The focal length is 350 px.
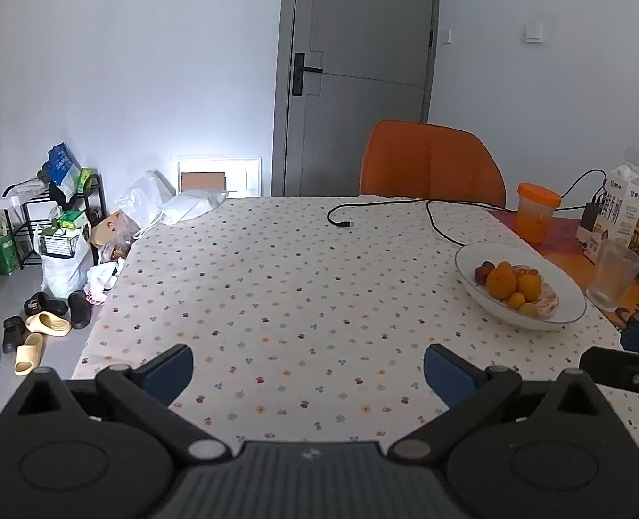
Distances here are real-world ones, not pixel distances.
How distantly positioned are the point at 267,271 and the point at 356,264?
0.414 ft

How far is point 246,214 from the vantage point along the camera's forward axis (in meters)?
0.628

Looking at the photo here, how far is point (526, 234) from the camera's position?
651 millimetres

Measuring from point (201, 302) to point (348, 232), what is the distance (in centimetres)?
29.3

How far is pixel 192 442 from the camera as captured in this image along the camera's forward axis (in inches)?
2.34

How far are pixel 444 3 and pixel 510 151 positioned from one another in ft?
3.348

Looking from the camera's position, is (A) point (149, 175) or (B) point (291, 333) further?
(A) point (149, 175)

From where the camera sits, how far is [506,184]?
1.307 metres

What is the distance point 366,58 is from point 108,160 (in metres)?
1.531

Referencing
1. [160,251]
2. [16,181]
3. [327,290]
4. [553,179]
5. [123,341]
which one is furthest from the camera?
[16,181]

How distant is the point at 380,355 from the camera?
0.339 metres

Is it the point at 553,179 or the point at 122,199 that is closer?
the point at 553,179

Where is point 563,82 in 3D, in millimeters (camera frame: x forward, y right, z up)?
(892, 864, 625)

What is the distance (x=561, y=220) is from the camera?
0.818m

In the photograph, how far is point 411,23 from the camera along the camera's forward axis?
5.268 ft

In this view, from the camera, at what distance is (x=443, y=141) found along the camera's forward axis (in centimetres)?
98.5

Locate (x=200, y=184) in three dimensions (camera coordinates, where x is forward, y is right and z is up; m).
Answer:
(1.798, -0.640, 0.406)

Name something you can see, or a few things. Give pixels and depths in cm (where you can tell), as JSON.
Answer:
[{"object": "milk carton", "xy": [620, 208]}, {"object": "orange chair", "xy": [430, 161], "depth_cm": 99.3}, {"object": "black cable", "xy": [428, 212]}]
